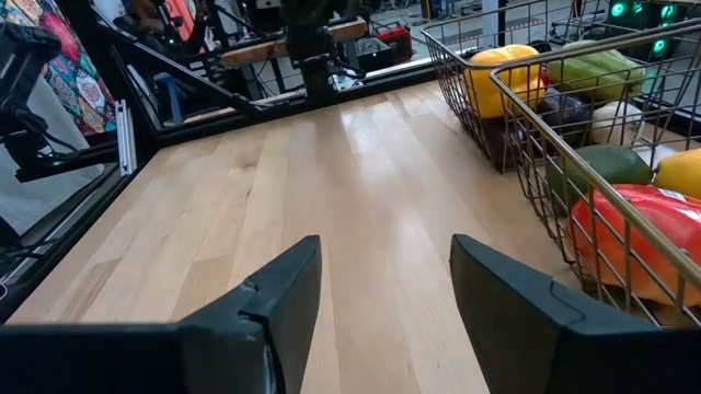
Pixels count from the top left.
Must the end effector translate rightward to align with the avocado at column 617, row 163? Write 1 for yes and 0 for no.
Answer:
1
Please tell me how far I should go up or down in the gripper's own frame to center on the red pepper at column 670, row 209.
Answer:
Shift 2.0 centimetres down.
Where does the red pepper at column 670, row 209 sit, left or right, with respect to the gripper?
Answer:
Looks like right.
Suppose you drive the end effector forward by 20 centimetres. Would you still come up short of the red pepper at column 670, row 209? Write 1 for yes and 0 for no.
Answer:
0
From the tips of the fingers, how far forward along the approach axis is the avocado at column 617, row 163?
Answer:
17.5 centimetres ahead.
